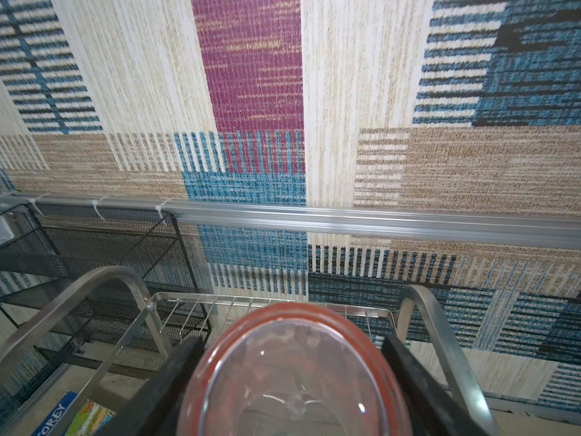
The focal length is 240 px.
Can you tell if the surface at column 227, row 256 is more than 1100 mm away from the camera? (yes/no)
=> no
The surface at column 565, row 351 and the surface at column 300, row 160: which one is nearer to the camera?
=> surface at column 300, row 160
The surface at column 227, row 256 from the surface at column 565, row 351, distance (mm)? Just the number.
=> 640
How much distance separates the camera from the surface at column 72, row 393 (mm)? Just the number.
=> 515
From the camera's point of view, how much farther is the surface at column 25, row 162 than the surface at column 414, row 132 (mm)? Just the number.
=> 150
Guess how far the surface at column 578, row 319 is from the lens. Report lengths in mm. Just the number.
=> 405
